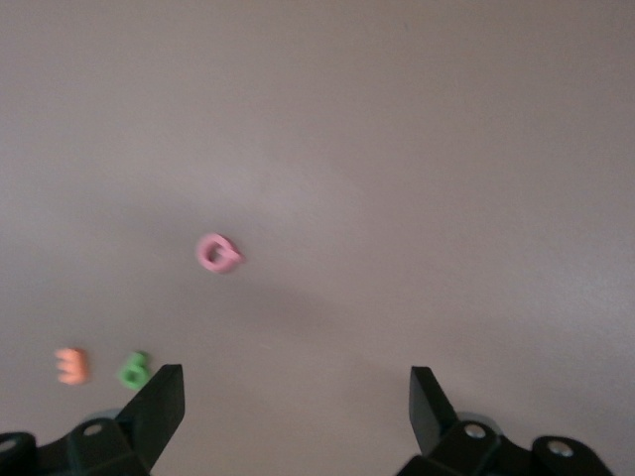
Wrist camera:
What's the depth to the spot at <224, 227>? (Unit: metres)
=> 0.352
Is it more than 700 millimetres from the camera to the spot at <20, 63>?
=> No
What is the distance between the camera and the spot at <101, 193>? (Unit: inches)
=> 15.2
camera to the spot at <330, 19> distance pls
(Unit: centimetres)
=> 34.0
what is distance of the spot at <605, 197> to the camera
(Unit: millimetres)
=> 283
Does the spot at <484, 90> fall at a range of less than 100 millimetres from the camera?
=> No
